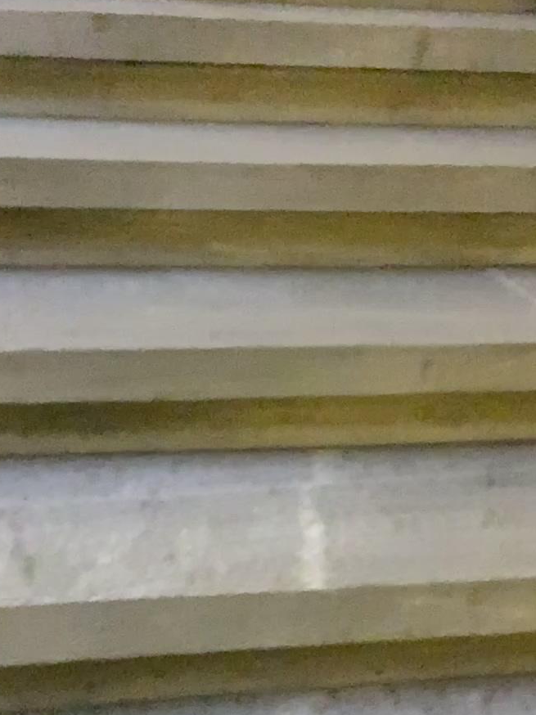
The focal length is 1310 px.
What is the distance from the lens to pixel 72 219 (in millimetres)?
1886

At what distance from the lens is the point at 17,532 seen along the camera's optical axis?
1.37 meters

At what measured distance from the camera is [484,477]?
5.24 ft

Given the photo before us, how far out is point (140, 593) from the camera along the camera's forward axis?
127cm

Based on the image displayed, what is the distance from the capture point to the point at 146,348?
60.6 inches

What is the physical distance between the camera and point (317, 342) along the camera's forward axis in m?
1.58

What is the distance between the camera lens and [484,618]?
4.52 ft

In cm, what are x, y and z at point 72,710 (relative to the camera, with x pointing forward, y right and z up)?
(131, -20, -36)

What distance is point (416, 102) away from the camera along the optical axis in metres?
2.23

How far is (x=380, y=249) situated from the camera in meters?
1.94
